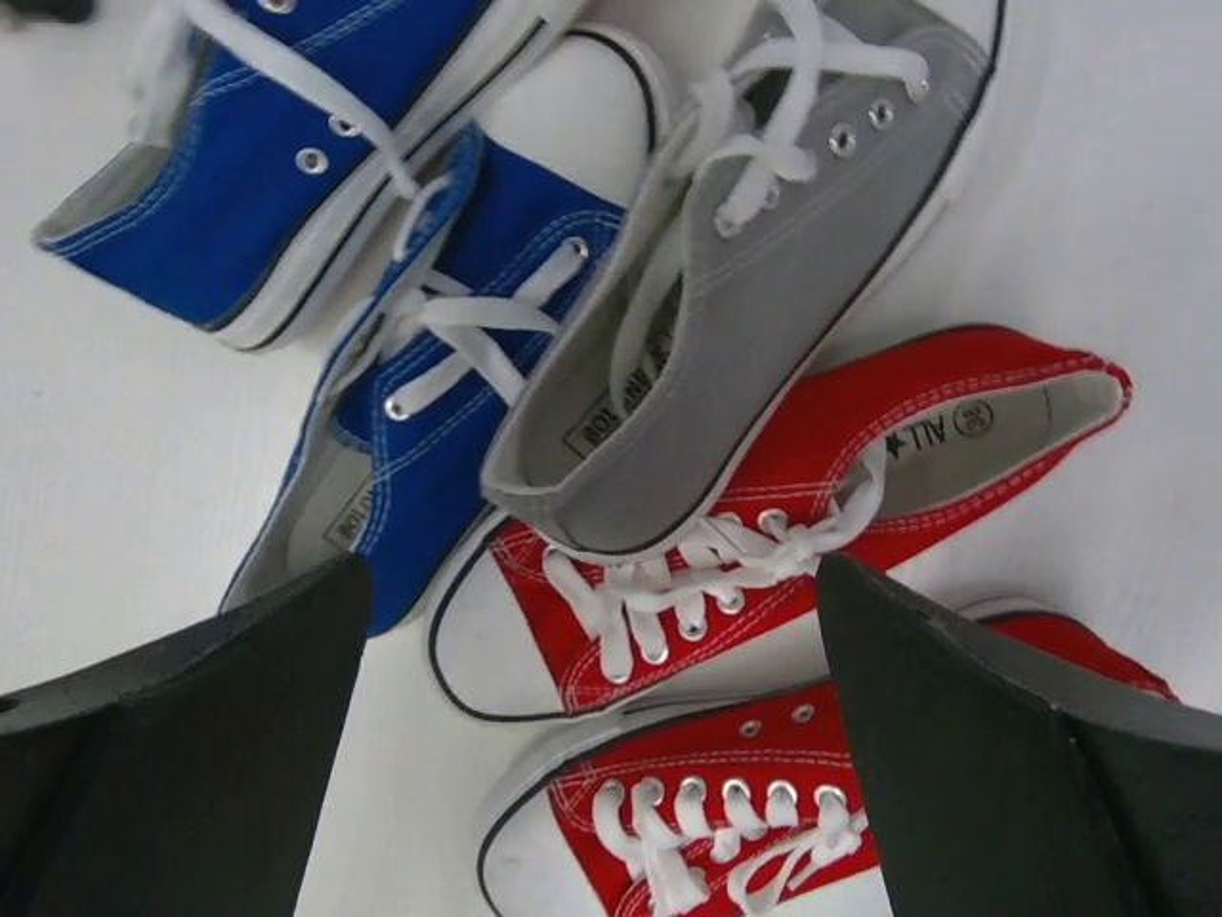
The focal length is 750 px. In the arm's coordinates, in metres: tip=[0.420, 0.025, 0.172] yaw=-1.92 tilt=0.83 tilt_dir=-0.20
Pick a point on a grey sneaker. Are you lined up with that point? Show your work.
Grey sneaker: pixel (766, 228)
Spot straight below the gripper: (632, 524)
Error right in the image: about 0.036 m
Error up in the image: about 0.081 m
Image right, in the arm's axes = (cos(yaw), sin(yaw)) = (cos(-1.92), sin(-1.92)) = (-0.342, -0.940)
Image up, in the arm's axes = (-sin(yaw), cos(yaw)) = (0.940, -0.342)
Move = error right * image right + error up * image up = 0.036 * (-0.342, -0.940) + 0.081 * (0.940, -0.342) = (0.064, -0.062) m
Goal = tip + move = (0.420, 0.025) + (0.064, -0.062) = (0.484, -0.037) m
Distance to move = sqrt(0.064^2 + (-0.062)^2) = 0.089 m
Lined up (within 0.02 m)? 0.089 >= 0.02, so no
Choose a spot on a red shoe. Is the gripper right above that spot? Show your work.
Red shoe: pixel (888, 449)
Spot straight below the gripper: (632, 524)
Error right in the image: about 0.080 m
Error up in the image: about 0.021 m
Image right, in the arm's axes = (cos(yaw), sin(yaw)) = (cos(-1.92), sin(-1.92)) = (-0.342, -0.940)
Image up, in the arm's axes = (-sin(yaw), cos(yaw)) = (0.940, -0.342)
Move = error right * image right + error up * image up = 0.080 * (-0.342, -0.940) + 0.021 * (0.940, -0.342) = (-0.008, -0.082) m
Goal = tip + move = (0.420, 0.025) + (-0.008, -0.082) = (0.412, -0.057) m
Distance to move = sqrt((-0.008)^2 + (-0.082)^2) = 0.082 m
Lined up (within 0.02 m)? 0.082 >= 0.02, so no
